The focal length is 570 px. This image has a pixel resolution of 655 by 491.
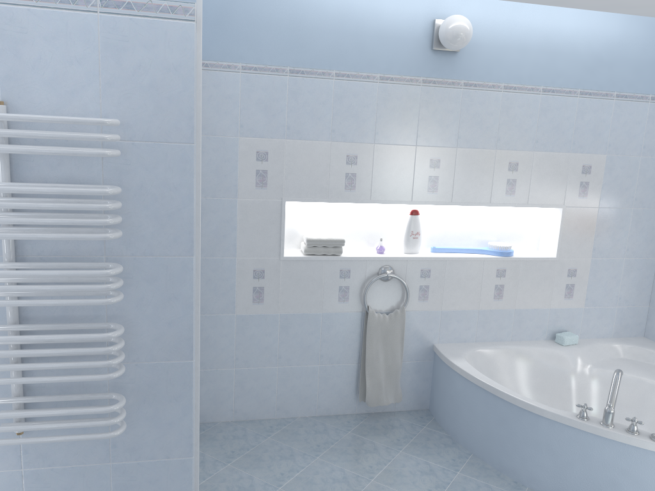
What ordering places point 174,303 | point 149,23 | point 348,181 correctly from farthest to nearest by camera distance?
point 348,181 → point 174,303 → point 149,23

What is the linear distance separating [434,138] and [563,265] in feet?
4.02

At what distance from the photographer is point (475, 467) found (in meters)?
3.04

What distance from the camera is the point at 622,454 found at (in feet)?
8.49

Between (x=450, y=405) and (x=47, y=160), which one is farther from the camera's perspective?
(x=450, y=405)

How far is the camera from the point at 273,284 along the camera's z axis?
3.26m

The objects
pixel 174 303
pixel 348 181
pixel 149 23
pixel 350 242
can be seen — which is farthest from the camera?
pixel 350 242

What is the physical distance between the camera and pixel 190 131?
1.63 meters

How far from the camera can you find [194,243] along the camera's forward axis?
5.57ft

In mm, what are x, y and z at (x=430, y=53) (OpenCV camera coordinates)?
(580, -1078, 3183)

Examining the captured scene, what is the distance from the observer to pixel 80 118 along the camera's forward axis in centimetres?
143

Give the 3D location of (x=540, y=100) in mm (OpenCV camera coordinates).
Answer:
(1268, -868, 3382)

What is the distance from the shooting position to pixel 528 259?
11.7 feet

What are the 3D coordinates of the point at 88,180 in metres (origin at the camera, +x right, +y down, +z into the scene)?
(-0.67, -0.18, 1.59)

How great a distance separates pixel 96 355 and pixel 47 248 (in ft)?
1.14

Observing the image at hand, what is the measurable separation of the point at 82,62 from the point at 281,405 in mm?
2424

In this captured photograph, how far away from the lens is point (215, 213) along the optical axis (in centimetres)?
311

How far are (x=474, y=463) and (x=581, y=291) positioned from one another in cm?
139

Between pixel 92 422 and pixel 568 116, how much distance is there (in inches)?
122

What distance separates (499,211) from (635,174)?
88 centimetres

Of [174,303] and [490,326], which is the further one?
[490,326]

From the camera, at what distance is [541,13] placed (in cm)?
327
